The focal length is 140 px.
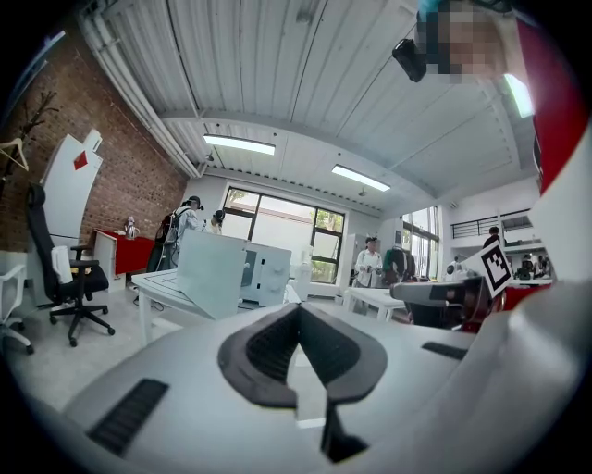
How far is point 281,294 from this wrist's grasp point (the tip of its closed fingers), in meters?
0.433

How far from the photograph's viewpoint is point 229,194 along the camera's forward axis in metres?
3.245

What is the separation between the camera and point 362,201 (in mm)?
3539

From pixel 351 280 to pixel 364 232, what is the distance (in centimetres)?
143.4

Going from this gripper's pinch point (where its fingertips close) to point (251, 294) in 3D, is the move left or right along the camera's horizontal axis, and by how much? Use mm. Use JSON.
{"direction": "left", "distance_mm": 186}

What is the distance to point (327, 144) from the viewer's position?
170.7cm

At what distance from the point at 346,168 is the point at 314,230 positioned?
6.267 feet

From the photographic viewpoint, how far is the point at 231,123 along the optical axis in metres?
1.494

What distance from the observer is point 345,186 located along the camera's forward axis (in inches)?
119.20

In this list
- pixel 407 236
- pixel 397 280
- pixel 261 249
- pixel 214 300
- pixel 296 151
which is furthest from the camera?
pixel 407 236

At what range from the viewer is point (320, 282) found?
3.508m

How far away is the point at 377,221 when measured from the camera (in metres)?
3.795

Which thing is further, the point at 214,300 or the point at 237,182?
the point at 237,182

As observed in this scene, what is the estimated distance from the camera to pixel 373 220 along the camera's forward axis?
12.349ft

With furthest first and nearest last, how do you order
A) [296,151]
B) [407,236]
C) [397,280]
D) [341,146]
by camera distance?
[407,236], [397,280], [296,151], [341,146]

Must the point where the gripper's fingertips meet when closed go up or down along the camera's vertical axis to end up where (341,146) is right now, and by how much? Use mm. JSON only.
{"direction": "up", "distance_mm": 1323}

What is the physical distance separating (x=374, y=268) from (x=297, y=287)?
152.6cm

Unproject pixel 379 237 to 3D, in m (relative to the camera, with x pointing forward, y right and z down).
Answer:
(3.760, 2.436, 0.019)

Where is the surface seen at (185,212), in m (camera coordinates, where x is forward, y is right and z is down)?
(1.462, -1.390, -0.304)

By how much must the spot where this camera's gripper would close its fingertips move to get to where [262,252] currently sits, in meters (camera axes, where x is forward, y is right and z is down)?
(0.411, -0.140, 0.006)

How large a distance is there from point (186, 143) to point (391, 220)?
18.629 feet

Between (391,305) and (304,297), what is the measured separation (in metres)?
2.055

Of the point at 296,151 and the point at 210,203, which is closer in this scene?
the point at 296,151

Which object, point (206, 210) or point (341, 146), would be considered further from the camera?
point (206, 210)

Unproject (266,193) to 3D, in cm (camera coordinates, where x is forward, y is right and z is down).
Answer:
(344.8, -76.8, -109.9)

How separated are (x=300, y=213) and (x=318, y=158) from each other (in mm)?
1564

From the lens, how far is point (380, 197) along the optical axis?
10.263 feet
